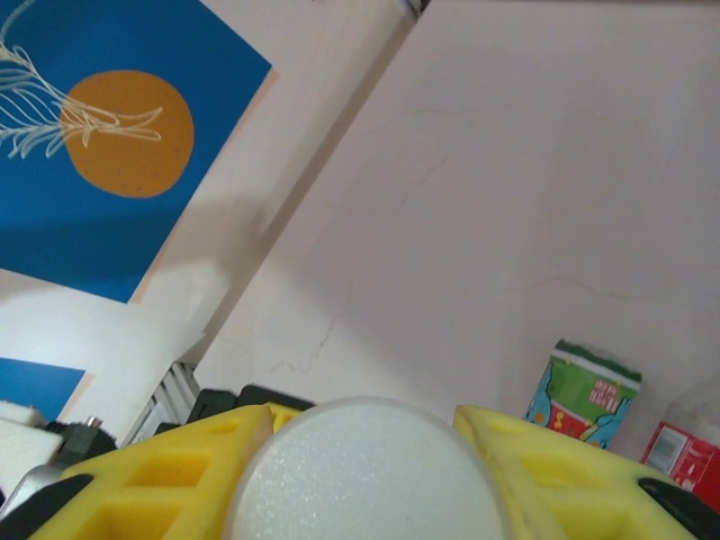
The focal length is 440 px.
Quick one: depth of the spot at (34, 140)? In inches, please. 19.9in.
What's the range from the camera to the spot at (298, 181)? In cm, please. 73.8cm.
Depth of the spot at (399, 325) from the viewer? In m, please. 0.508m.
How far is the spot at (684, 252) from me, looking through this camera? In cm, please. 36.3cm.
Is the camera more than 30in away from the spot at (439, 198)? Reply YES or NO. NO.
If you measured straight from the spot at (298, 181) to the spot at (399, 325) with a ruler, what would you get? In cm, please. 34.5cm.
